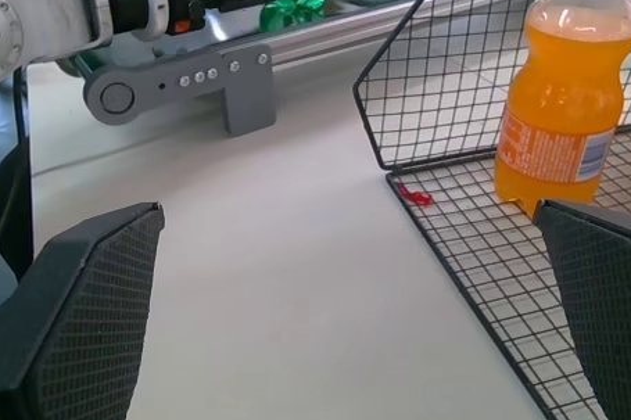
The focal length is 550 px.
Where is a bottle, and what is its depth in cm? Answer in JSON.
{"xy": [584, 27], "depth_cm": 26.9}
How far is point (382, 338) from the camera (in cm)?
26.6
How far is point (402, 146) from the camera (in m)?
0.405
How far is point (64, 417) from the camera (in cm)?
6.1
